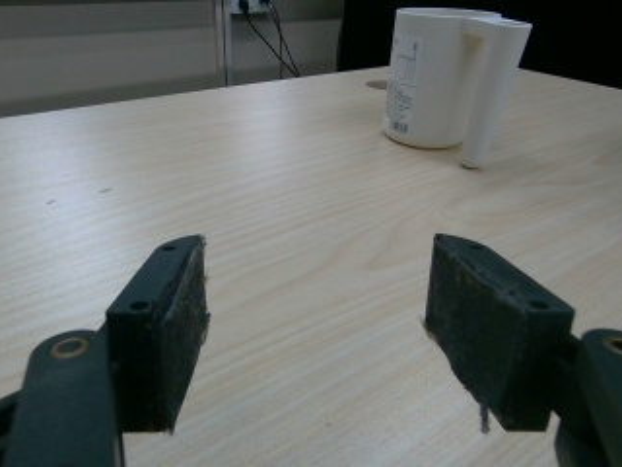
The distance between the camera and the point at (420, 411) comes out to 14.7cm.
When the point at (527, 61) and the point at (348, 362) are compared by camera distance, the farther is the point at (527, 61).
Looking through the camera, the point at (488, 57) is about 28.0cm away.
